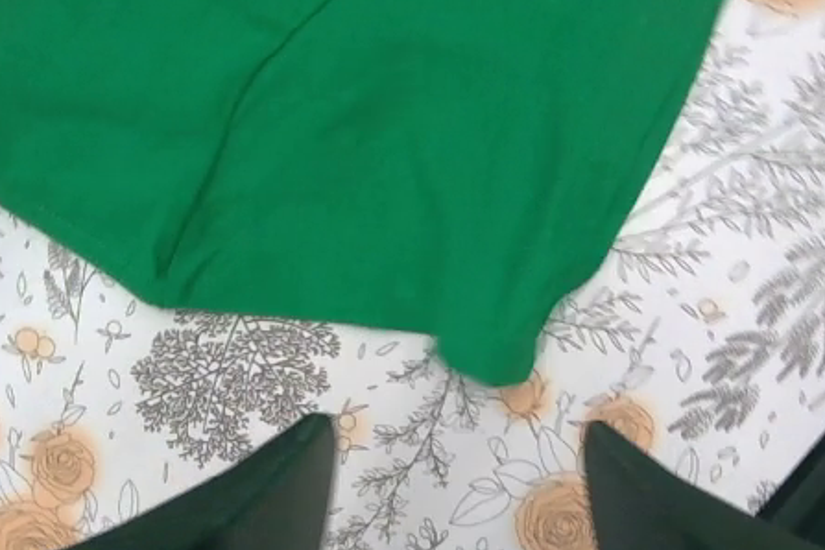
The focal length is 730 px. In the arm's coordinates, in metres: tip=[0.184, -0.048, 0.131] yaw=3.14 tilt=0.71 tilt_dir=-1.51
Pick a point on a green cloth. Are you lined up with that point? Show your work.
Green cloth: pixel (386, 111)
Where the gripper would land, going straight down: (476, 338)
Offset right in the picture ≈ -0.032 m
Offset up in the picture ≈ 0.080 m
Picture right, in the arm's axes = (cos(yaw), sin(yaw)) = (cos(3.14), sin(3.14)) = (-1.000, 0.002)
Picture up, in the arm's axes = (-sin(yaw), cos(yaw)) = (-0.002, -1.000)
Move = offset right * picture right + offset up * picture up = -0.032 * (-1.000, 0.002) + 0.080 * (-0.002, -1.000) = (0.032, -0.080) m
Goal = tip + move = (0.184, -0.048) + (0.032, -0.080) = (0.216, -0.128) m
Distance to move = sqrt(0.032^2 + (-0.080)^2) = 0.086 m
Lined up (within 0.02 m)? 0.086 >= 0.02, so no
